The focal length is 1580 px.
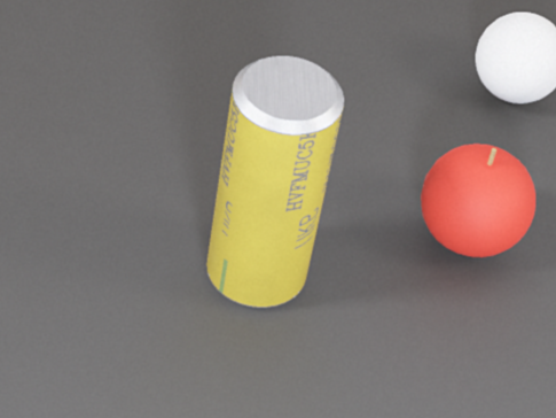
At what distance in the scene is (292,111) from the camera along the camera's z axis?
28.80 inches

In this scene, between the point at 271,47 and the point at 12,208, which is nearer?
the point at 12,208

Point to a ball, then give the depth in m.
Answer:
(521, 57), 0.921 m

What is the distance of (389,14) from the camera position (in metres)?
1.00

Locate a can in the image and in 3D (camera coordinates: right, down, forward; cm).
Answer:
[273, 179], at (-0.2, -1.4, 75.0)

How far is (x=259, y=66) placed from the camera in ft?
2.46

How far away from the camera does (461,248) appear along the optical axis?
0.84 metres

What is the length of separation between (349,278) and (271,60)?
0.484 ft

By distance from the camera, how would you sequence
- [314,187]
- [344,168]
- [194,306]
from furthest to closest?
1. [344,168]
2. [194,306]
3. [314,187]

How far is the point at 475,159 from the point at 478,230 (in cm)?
3.9

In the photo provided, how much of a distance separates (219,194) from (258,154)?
2.08 inches

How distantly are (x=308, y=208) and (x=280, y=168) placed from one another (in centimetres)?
3.8

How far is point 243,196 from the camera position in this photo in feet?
2.51

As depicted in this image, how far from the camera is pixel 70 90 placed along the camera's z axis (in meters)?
0.92

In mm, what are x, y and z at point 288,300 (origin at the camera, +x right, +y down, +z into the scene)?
(5, 48, 823)

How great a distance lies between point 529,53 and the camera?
3.021ft

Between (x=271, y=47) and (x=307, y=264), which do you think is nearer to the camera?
(x=307, y=264)

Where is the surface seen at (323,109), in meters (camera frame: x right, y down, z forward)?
(0.021, -0.046, 0.735)

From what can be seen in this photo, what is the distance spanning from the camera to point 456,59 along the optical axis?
98.2 centimetres
